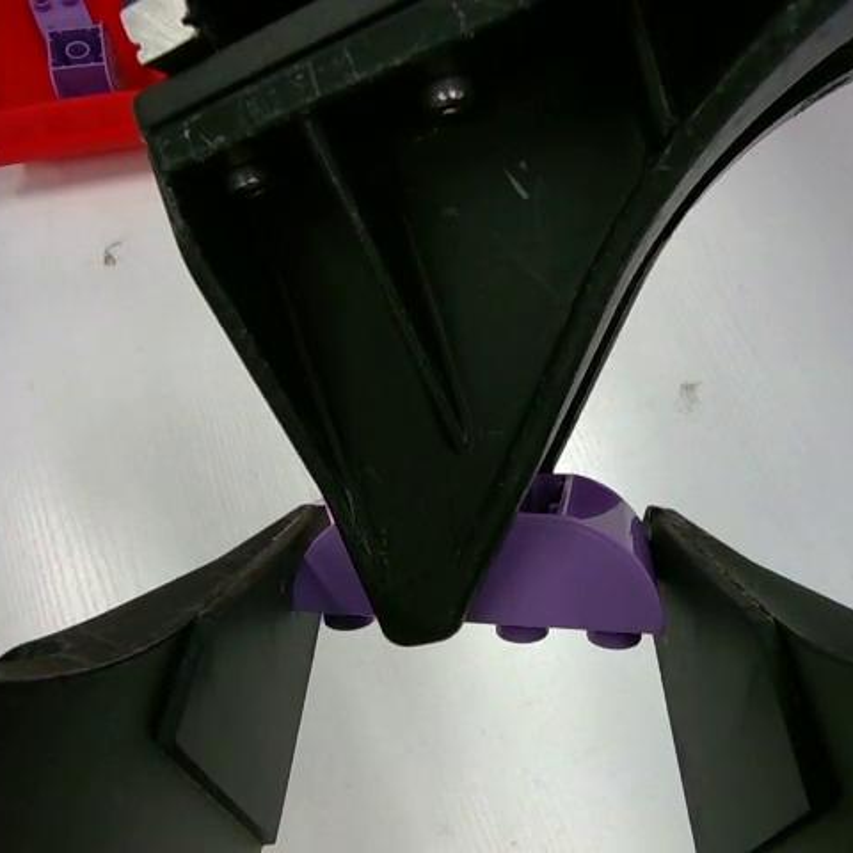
What distance is the purple brick near column 77, row 43 from the robot's fingertips? Give it in centimetres.
Answer: About 43 cm.
